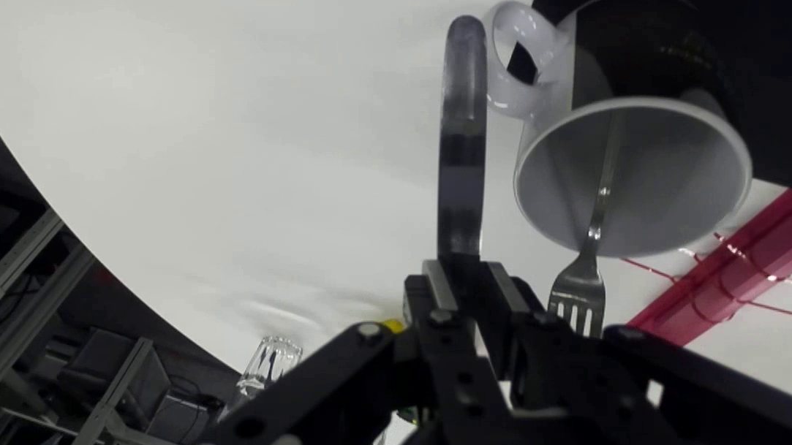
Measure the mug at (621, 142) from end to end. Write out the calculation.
Real size ≈ 12.7 cm
Edge pixels: (588, 3), (648, 253)
Apparent size = √((648 - 588)² + (253 - 3)²) = 257 px
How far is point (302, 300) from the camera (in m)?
0.563
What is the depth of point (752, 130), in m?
0.280
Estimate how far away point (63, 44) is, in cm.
37.6
